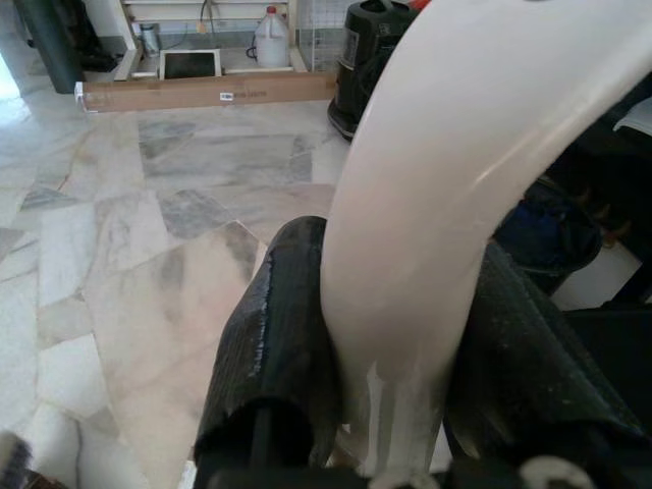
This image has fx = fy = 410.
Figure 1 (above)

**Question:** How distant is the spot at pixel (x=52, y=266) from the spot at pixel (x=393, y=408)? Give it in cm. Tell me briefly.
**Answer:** About 116 cm, straight-line.

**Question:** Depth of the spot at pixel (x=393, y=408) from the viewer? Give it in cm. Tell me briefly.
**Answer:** Maybe 7 cm.

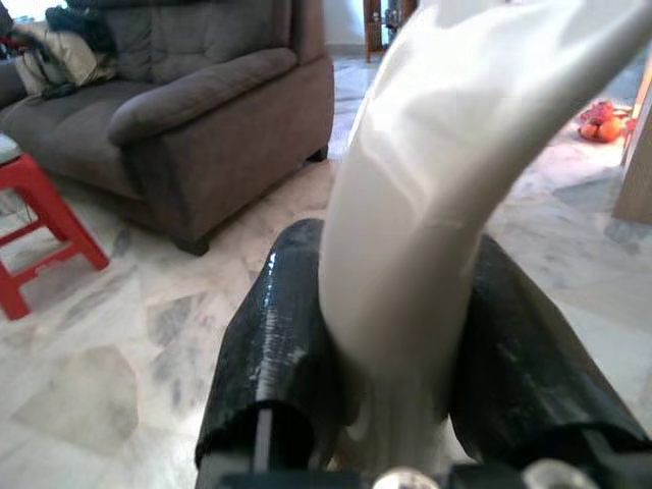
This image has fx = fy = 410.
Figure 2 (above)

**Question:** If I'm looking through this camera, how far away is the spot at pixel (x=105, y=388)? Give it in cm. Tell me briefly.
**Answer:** Roughly 101 cm.

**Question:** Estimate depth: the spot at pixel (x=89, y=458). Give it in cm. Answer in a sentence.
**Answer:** It's roughly 88 cm from the lens.

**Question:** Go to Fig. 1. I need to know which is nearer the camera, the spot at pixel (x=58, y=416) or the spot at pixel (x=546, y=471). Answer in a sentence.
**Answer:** I'd say the spot at pixel (x=546, y=471).

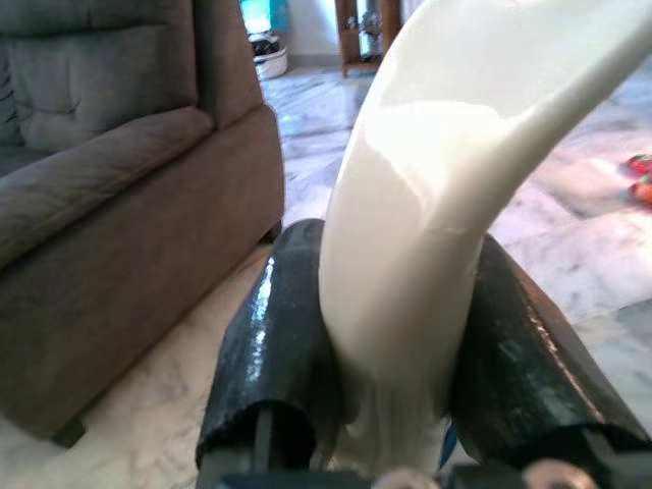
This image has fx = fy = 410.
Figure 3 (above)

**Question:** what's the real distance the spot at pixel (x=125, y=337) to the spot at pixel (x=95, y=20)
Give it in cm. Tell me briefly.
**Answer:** About 69 cm, straight-line.

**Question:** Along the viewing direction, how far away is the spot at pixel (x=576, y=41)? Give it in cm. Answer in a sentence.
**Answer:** The camera is 7 cm from the spot at pixel (x=576, y=41).

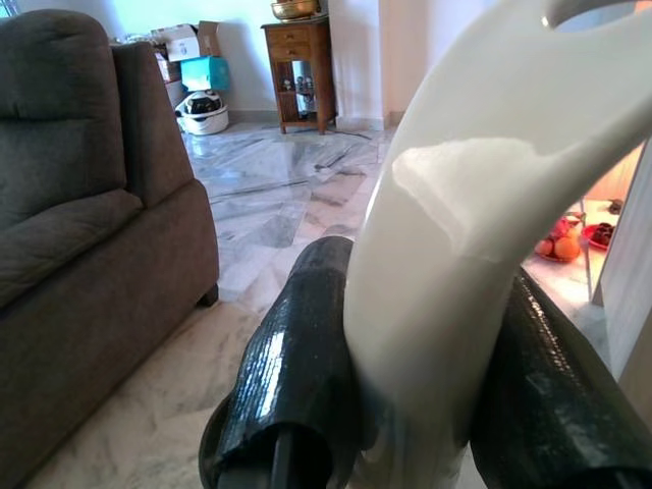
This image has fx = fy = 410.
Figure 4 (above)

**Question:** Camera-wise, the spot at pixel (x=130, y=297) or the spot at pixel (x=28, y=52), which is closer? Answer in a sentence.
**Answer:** The spot at pixel (x=28, y=52) is in front.

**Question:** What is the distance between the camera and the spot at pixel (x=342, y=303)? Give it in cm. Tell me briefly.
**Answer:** 6 cm or so.

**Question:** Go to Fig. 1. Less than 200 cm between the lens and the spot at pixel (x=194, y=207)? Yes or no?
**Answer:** yes

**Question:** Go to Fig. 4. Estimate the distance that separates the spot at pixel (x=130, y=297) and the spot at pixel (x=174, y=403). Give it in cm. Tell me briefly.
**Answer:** Roughly 32 cm.

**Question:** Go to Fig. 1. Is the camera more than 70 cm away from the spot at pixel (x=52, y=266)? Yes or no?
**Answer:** yes

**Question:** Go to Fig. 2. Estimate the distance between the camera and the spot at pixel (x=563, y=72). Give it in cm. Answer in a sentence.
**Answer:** The depth is 7 cm.

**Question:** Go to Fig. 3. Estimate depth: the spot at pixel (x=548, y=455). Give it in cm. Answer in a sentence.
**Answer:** It's 8 cm away.

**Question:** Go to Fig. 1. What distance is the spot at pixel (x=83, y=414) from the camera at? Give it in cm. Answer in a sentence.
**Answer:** The camera is 77 cm from the spot at pixel (x=83, y=414).

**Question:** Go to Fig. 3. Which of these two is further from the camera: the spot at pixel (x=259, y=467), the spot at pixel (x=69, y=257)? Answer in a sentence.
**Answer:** The spot at pixel (x=69, y=257) is further.

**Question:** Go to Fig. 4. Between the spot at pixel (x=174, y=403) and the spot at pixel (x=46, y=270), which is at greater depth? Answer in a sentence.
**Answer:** The spot at pixel (x=174, y=403) is further away.

